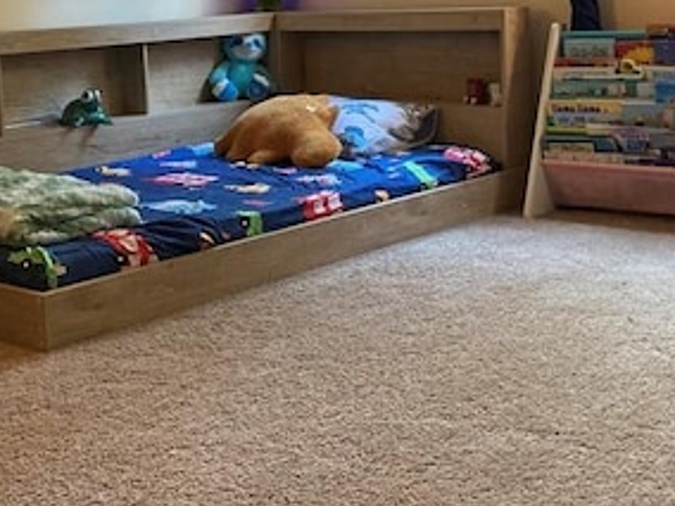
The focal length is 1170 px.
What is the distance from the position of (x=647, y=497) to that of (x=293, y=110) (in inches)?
90.4

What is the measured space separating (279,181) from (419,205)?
449mm

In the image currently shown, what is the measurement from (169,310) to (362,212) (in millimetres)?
782

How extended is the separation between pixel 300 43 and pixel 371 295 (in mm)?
2056

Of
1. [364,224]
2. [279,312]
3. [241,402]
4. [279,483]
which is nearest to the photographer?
[279,483]

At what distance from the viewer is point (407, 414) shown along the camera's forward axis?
2243mm

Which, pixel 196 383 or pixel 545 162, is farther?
pixel 545 162

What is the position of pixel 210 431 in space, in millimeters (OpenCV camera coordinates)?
(-233, 323, 2169)

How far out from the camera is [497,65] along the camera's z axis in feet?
14.0

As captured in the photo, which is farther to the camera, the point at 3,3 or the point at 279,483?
the point at 3,3

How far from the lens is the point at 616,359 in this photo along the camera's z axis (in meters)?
2.54

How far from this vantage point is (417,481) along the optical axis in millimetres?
1963

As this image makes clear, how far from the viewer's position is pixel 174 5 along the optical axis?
4505mm

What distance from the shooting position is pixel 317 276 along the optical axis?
126 inches

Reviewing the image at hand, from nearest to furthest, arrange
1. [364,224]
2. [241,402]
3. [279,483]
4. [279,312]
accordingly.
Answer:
[279,483]
[241,402]
[279,312]
[364,224]

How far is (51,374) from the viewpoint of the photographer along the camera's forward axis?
2.47 m

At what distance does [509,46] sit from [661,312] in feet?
4.90

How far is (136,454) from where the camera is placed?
207 centimetres

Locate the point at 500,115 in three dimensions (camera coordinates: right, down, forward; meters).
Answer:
(0.56, -0.48, 4.11)

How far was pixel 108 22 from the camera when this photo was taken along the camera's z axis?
4215mm

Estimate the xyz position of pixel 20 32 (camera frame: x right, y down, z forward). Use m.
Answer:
(-1.05, -0.73, 3.76)

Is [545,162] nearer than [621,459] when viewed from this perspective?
No

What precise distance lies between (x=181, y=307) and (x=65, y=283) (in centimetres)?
35
